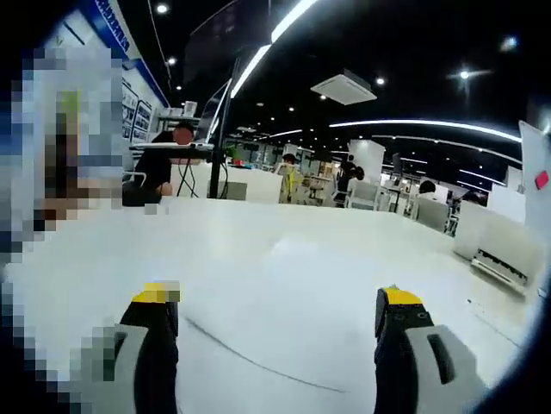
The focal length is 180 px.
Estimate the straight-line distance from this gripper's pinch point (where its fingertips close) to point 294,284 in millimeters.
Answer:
44

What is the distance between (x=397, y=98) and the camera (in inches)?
100.38

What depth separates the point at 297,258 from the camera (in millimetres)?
221

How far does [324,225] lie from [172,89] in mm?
5180

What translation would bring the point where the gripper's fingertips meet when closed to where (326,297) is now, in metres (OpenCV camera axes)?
(0.035, 0.027, 0.022)

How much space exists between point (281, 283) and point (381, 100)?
13.967 ft

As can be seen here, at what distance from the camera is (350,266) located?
215 mm

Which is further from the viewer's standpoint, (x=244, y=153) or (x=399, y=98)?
(x=244, y=153)

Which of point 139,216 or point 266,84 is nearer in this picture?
point 139,216

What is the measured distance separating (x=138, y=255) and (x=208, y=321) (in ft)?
0.380

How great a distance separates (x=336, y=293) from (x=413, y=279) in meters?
0.139

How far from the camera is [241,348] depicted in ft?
0.284

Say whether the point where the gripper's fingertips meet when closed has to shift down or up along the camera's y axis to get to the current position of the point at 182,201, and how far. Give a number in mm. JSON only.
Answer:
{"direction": "up", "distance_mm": 73}

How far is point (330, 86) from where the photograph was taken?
259.2 cm

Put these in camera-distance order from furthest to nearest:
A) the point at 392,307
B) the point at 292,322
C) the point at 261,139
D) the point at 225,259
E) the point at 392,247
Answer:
the point at 261,139 → the point at 392,247 → the point at 225,259 → the point at 292,322 → the point at 392,307

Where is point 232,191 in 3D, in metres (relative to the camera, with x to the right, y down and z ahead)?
(-0.451, -0.174, 1.790)

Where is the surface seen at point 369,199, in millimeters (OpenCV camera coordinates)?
(1525, -155, 2691)

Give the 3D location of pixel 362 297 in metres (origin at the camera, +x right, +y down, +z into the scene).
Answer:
(0.087, 0.089, 0.153)

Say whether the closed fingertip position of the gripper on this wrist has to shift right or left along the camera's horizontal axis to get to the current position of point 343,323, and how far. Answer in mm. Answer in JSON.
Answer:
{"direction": "right", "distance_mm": 43}

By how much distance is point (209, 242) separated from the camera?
0.219 metres

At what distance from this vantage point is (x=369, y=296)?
15.4cm

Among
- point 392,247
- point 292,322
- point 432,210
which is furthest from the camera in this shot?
point 432,210

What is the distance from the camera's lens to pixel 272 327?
110mm

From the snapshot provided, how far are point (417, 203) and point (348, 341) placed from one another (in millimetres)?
2330

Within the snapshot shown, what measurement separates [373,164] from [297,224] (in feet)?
20.958

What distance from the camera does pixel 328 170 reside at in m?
4.953

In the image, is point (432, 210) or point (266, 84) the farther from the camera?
point (266, 84)
